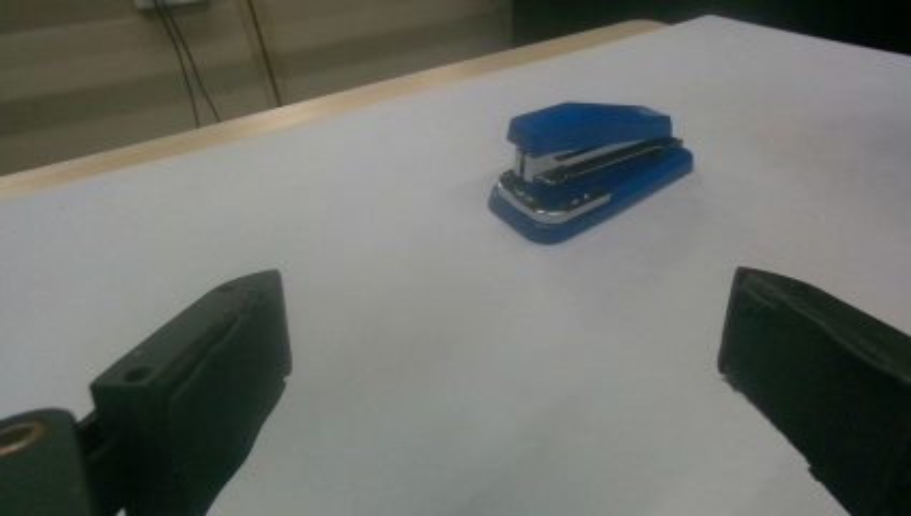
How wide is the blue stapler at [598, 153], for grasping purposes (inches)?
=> The blue stapler at [598, 153]: about 3 in.
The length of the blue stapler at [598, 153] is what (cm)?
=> I'd put the blue stapler at [598, 153] at 12 cm.
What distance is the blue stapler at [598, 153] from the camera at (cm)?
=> The depth is 27 cm.
